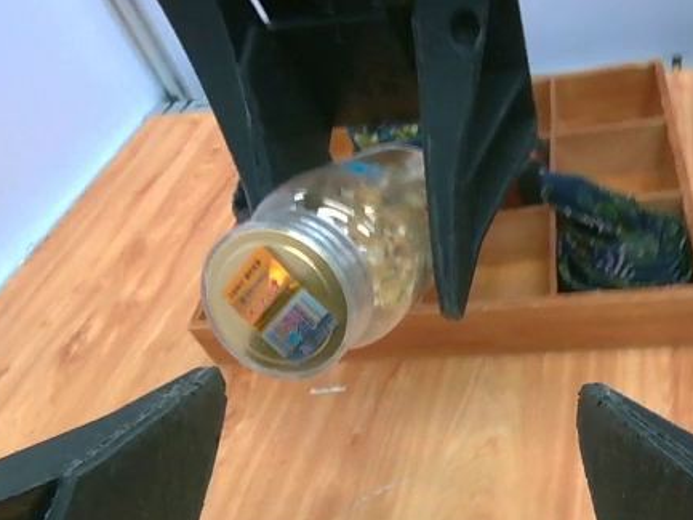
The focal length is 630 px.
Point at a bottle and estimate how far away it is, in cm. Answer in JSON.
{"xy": [312, 280], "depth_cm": 14.2}
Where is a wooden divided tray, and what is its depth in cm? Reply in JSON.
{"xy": [621, 96], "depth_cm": 52.2}
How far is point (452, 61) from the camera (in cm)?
16.2
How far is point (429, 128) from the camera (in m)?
0.17
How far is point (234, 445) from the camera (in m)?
0.43
